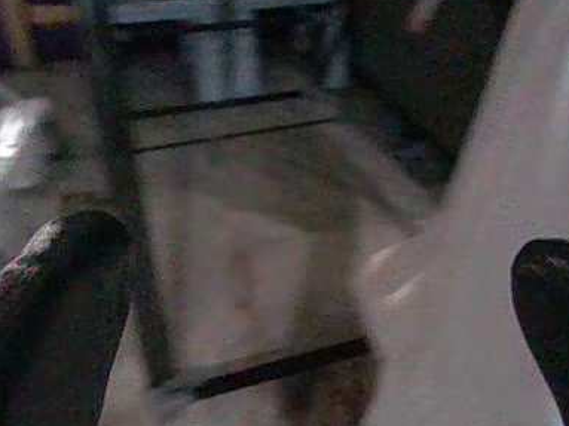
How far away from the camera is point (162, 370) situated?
816 mm

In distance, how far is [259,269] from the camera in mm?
1078

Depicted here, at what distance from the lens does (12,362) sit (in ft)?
0.21

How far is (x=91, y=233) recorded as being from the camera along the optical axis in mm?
88

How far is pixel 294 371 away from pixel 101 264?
83.7 centimetres

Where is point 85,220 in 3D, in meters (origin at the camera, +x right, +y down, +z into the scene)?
(-0.030, 0.001, 0.092)

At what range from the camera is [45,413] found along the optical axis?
0.225 ft

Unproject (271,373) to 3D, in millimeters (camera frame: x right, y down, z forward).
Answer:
(-19, 234, 878)

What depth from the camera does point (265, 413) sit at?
87.7 cm

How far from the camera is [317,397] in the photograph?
899 mm

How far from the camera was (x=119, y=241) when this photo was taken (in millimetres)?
93

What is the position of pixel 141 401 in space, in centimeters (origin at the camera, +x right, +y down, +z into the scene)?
(-20.7, 27.5, 87.8)

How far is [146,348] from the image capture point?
79.7 centimetres
